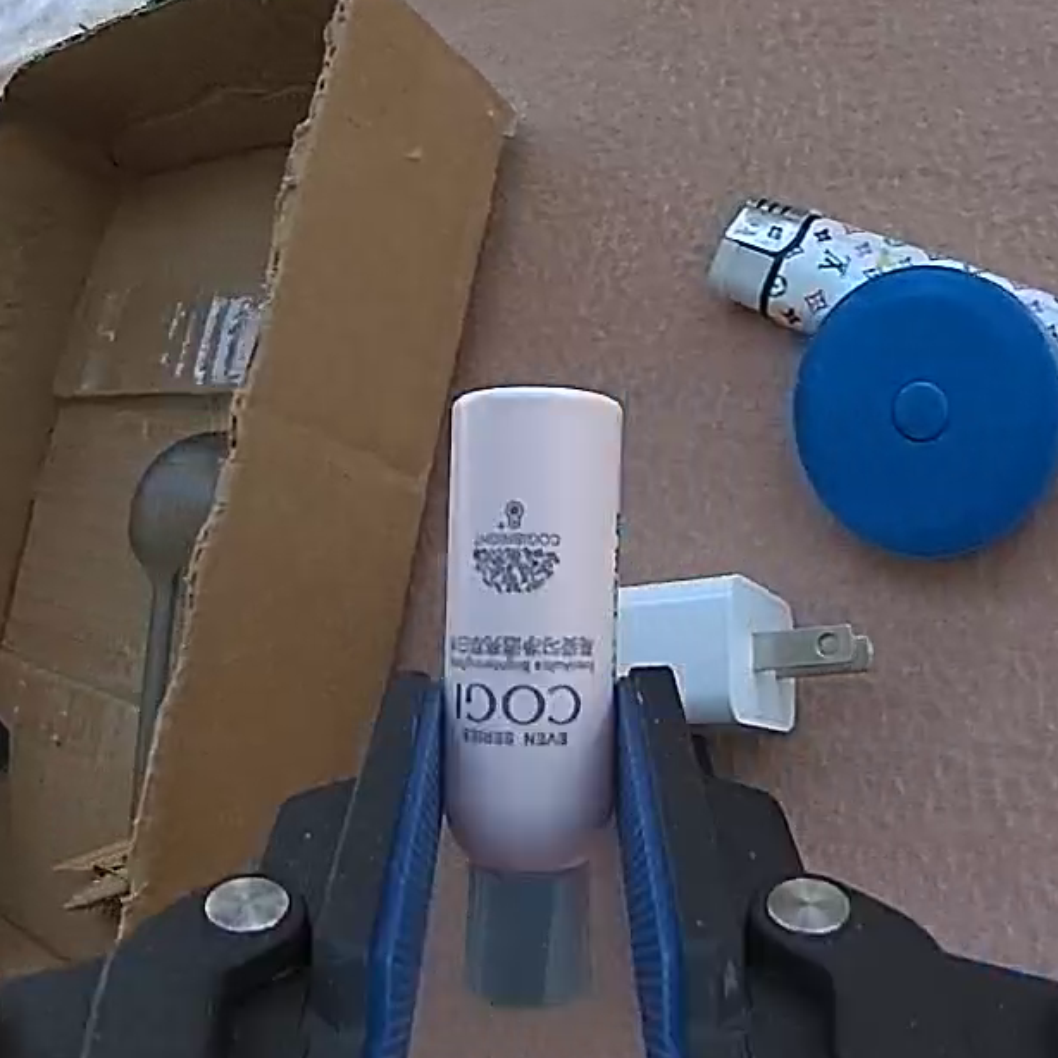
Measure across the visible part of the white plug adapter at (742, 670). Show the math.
Actual size ≈ 2.4 cm
Endpoints: (741, 727), (745, 577)
Apparent size = √((745 − 741)² + (727 − 577)²) = 150 px
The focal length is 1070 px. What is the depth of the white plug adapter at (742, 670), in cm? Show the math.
Distance from the camera = focal length × actual size ÷ apparent size = 1070 × 2.4 ÷ 150 = 17.1 cm
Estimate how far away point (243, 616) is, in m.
0.178
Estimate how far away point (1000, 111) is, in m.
0.196
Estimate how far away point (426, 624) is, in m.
0.223
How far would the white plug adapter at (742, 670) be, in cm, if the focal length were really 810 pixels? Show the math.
Distance from the camera = focal length × actual size ÷ apparent size = 810 × 2.4 ÷ 150 = 13.0 cm
